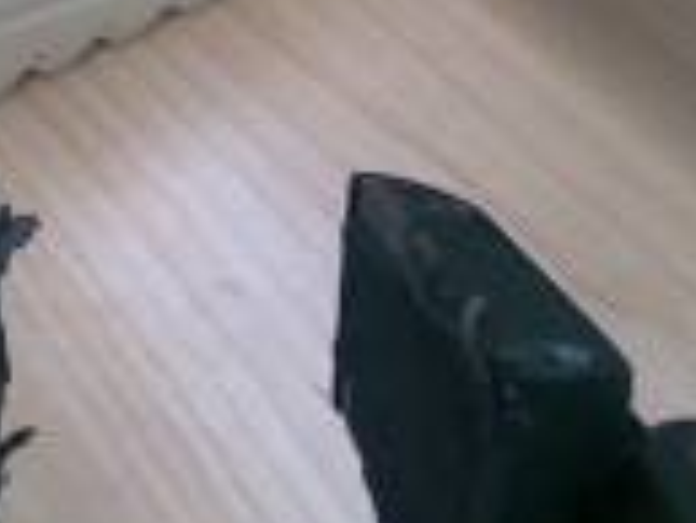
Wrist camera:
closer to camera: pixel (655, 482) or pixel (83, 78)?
pixel (655, 482)
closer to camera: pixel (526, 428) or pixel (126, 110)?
pixel (526, 428)
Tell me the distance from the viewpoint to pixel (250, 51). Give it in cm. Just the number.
23.2
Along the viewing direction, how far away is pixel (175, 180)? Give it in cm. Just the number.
21.8
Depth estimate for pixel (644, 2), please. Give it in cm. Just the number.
24.0
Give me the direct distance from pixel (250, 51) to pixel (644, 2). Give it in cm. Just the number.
7.5
